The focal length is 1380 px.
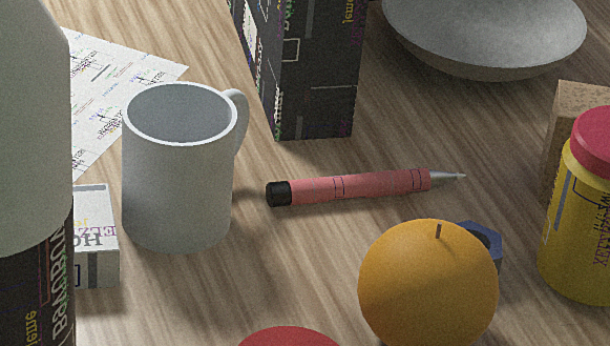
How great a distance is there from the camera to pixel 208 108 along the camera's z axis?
2.791ft

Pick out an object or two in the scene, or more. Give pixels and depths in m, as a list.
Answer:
- mug (180, 177): 0.806 m
- jar (609, 205): 0.784 m
- marker (356, 186): 0.891 m

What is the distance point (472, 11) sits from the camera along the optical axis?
1099 mm

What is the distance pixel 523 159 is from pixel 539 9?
18.1cm

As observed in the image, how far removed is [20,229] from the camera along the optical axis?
58.6cm

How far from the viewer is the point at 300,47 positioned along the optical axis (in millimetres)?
904

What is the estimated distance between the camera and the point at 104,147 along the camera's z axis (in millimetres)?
923

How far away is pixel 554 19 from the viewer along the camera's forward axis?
3.526 feet

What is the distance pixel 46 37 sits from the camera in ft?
1.846

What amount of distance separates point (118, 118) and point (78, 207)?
14.1 cm

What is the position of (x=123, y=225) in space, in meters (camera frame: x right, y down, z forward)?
(-0.113, 0.033, 0.855)

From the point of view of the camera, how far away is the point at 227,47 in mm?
1039

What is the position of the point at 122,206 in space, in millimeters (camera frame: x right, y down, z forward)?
(-113, 21, 850)

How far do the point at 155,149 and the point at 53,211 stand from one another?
7.96 inches
